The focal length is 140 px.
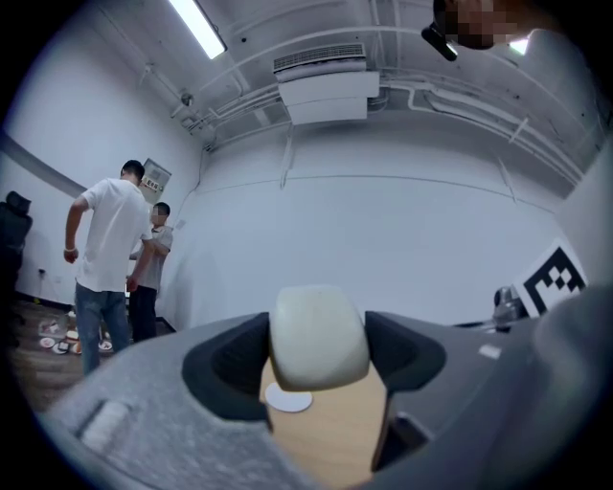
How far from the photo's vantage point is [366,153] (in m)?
1.237

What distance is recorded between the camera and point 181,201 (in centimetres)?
170.7

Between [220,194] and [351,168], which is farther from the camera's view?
[220,194]

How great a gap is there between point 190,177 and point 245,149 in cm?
99.0

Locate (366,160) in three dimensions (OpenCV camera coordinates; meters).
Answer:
(0.540, -0.803, 1.215)

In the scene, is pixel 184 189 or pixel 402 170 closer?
pixel 402 170

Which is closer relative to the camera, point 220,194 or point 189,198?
point 220,194

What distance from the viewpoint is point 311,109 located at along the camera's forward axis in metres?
1.149

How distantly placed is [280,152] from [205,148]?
150.1cm

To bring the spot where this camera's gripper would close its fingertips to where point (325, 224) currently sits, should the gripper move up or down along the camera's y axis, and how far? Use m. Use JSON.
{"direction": "up", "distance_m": 0.211}

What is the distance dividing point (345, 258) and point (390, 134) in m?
1.481

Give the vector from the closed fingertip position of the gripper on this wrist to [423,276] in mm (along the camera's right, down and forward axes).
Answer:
(774, 166, 719)

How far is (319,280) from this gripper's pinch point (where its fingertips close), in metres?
0.939

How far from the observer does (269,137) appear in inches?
67.57

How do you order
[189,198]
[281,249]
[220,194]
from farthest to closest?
1. [189,198]
2. [220,194]
3. [281,249]

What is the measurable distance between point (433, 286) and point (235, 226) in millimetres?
1786

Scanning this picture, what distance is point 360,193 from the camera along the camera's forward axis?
1131 millimetres

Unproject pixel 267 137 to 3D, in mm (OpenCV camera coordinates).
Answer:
(-595, -1520, 1732)

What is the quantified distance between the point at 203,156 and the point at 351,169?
2.375 meters

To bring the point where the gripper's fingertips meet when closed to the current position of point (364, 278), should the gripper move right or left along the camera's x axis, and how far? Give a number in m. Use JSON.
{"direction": "right", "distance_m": 0.368}

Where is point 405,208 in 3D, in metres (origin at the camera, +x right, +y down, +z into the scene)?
(0.754, -0.284, 0.998)

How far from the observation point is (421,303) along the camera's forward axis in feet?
2.552

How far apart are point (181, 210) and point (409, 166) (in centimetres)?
292.7

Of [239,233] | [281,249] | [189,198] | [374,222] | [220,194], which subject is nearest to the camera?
[374,222]

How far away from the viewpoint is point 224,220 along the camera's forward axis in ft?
4.791

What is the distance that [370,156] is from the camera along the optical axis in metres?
1.216

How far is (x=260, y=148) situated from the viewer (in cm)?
168.3
